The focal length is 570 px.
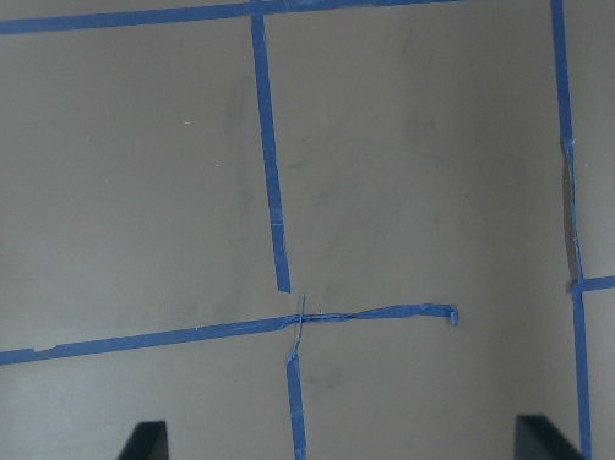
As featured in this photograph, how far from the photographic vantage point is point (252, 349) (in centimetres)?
43.9

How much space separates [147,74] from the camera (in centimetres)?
41.4

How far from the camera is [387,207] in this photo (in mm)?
444

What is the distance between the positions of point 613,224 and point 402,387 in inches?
8.54

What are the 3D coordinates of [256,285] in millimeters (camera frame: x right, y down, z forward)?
(-39, 43, 436)

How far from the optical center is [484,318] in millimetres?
460

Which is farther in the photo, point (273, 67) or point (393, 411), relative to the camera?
point (393, 411)

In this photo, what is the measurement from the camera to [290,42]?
425mm

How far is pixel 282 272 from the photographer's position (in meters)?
0.438

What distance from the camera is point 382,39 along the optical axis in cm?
43.4

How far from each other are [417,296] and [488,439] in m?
0.135

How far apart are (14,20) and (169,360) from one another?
0.273 meters

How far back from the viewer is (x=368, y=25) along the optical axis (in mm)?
431

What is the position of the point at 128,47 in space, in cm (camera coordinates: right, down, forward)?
(-13.1, -13.4, 41.1)

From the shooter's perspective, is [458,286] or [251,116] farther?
[458,286]

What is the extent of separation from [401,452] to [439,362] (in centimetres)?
7.9

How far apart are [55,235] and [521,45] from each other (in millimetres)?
384

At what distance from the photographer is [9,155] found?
406mm

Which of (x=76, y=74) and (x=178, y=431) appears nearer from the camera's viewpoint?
(x=76, y=74)

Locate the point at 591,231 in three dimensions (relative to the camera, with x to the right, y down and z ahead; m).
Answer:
(0.230, 0.001, 0.466)

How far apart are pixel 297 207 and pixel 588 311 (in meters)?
0.255
